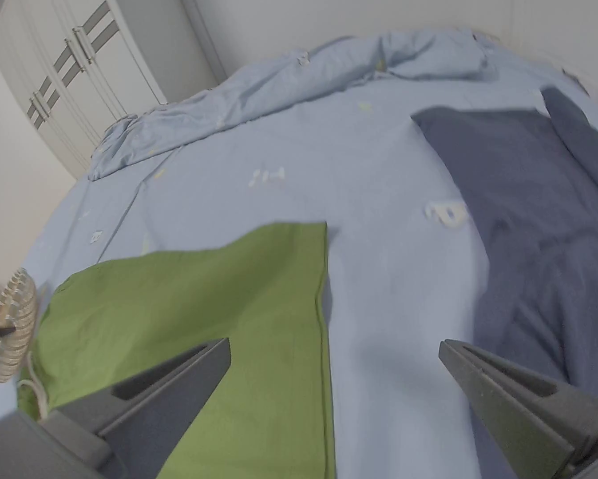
1. Using depth, how far is point x=226, y=94 from point x=152, y=84?
31.9 inches
2. Which is farther from the spot the photo was taken from, point x=152, y=84 or point x=294, y=46?
Point x=294, y=46
3. Depth estimate for point x=226, y=94, please.
19.4 inches
4. Distance from camera: which is greater, point x=217, y=49 or point x=404, y=49?
Point x=217, y=49
